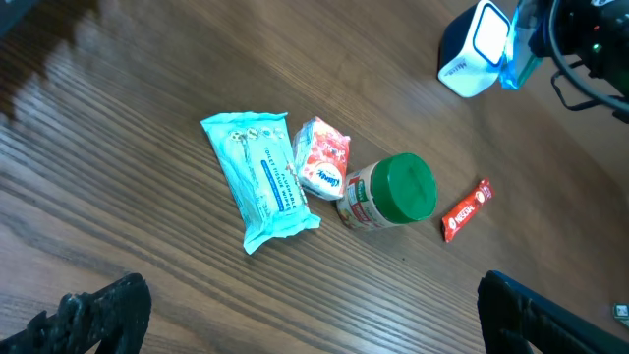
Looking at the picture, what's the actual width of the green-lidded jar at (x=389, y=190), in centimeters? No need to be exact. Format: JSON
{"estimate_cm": 6}

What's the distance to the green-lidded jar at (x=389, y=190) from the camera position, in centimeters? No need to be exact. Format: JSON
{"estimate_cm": 28}

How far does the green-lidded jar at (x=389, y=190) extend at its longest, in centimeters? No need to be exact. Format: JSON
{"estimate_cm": 10}

